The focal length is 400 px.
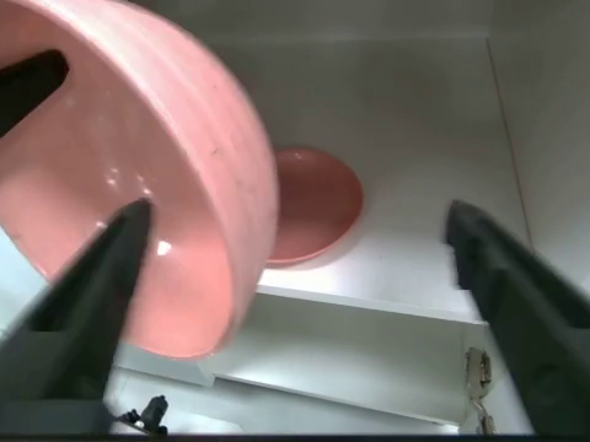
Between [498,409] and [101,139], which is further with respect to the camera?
[498,409]

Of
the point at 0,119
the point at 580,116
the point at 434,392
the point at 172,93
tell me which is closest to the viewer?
the point at 172,93

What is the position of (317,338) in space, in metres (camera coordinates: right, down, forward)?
(0.033, 0.180, 0.618)

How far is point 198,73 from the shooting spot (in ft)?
0.37

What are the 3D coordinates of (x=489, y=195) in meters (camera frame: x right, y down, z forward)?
(0.193, -0.025, 0.409)

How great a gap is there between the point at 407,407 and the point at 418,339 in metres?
0.10

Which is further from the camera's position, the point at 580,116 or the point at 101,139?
the point at 580,116

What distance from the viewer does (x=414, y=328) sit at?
605 millimetres

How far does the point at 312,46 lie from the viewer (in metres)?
0.63

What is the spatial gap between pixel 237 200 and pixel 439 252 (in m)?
0.31

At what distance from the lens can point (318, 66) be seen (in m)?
0.59

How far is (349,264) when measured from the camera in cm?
38.0

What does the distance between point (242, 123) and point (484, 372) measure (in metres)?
0.46

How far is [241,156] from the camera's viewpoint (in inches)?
4.52

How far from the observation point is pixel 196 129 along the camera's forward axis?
10.0cm

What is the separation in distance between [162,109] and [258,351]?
1.874ft

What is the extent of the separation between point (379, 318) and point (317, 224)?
0.956 ft

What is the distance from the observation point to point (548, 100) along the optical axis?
0.36 metres

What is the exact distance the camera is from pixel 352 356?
23.45 inches

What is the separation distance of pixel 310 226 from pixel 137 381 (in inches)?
21.11

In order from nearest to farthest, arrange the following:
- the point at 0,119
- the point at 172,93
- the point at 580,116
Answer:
1. the point at 172,93
2. the point at 0,119
3. the point at 580,116

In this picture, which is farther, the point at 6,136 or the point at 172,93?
the point at 6,136

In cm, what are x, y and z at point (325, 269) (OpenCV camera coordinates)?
(2.7, 4.6, 37.8)
